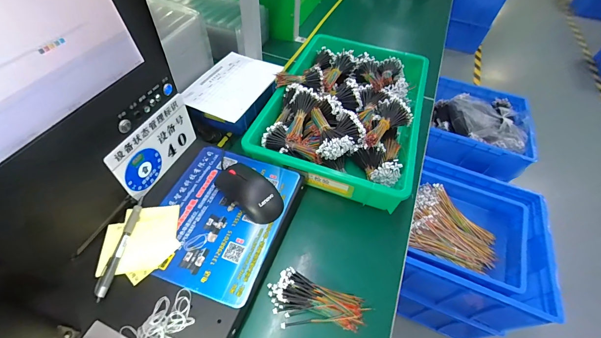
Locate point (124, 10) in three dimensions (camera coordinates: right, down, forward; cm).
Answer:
(-20.2, -18.3, 31.3)

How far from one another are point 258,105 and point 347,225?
0.315 meters

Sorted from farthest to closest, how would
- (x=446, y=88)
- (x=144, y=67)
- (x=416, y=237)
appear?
(x=446, y=88) > (x=416, y=237) > (x=144, y=67)

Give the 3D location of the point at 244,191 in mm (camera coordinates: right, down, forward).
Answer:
(-82, 33, 403)

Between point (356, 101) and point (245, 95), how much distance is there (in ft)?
0.768

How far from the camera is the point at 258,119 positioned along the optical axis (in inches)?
21.00

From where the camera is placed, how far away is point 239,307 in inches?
13.23

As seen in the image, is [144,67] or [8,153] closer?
[8,153]

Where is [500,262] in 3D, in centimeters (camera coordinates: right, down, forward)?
(57.6, 26.8, 81.0)

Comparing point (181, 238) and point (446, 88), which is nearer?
point (181, 238)

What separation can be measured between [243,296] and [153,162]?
0.786 ft

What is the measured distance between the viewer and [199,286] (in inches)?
13.72

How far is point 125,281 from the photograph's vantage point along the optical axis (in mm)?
349

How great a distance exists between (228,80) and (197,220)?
34.4cm

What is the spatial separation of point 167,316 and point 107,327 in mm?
65

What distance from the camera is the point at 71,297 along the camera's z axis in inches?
13.06

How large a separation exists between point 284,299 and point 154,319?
15.5cm

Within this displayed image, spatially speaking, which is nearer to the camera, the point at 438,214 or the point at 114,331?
the point at 114,331

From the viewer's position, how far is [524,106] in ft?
3.914

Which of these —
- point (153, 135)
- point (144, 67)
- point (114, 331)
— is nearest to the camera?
point (114, 331)

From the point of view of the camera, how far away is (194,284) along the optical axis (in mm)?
349

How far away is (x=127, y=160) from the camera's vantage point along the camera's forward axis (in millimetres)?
374

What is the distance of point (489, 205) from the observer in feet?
2.930
